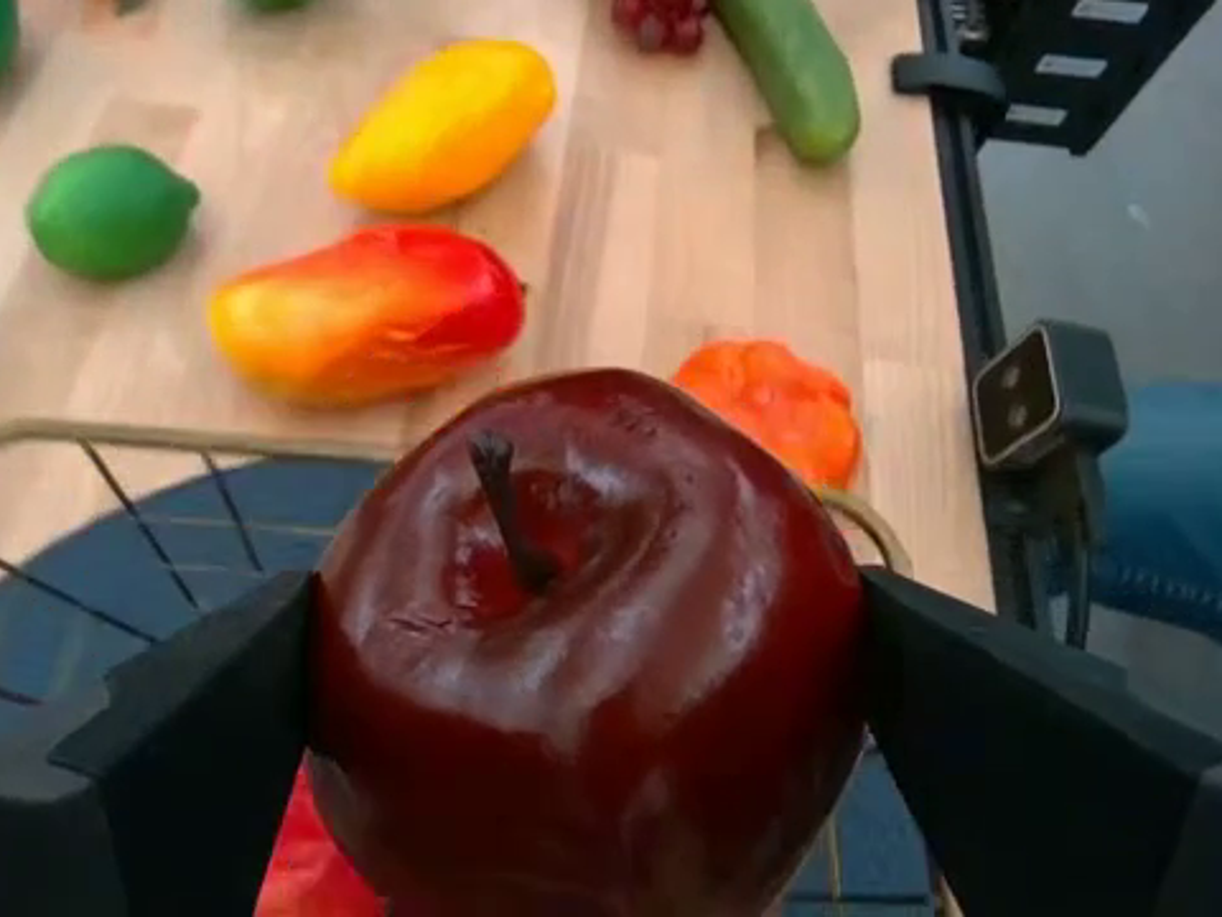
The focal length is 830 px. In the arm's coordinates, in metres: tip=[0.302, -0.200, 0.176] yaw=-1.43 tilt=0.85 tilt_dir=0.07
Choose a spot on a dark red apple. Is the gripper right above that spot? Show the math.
Dark red apple: at (589, 648)
Spot straight below the gripper: (579, 610)
Gap right in the picture: about -0.004 m
Gap up in the picture: about -0.013 m
Picture right, in the arm's axes = (cos(yaw), sin(yaw)) = (cos(-1.43), sin(-1.43)) = (0.140, -0.990)
Picture up, in the arm's axes = (-sin(yaw), cos(yaw)) = (0.990, 0.140)
Move = gap right * picture right + gap up * picture up = -0.004 * (0.140, -0.990) + (-0.013) * (0.990, 0.140) = (-0.013, 0.002) m
Target = tip + move = (0.302, -0.200) + (-0.013, 0.002) = (0.289, -0.198) m
Length of the move = sqrt((-0.013)^2 + 0.002^2) = 0.013 m
Lined up (within 0.02 m)? 0.013 < 0.02, so yes
